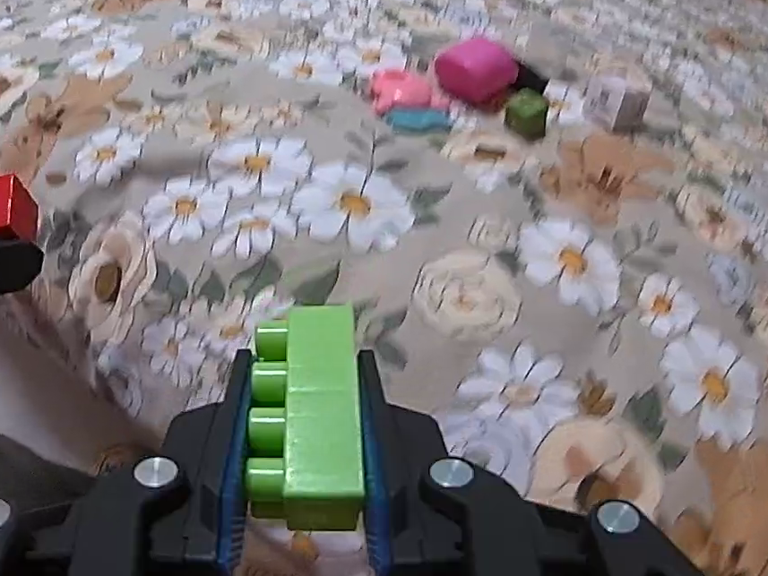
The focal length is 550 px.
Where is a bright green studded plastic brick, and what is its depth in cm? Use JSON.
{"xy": [305, 416], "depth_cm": 9.6}
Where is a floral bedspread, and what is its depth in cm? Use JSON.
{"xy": [703, 320], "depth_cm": 29.7}
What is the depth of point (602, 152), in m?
0.44
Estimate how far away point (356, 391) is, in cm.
9.9
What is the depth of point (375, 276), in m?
0.32
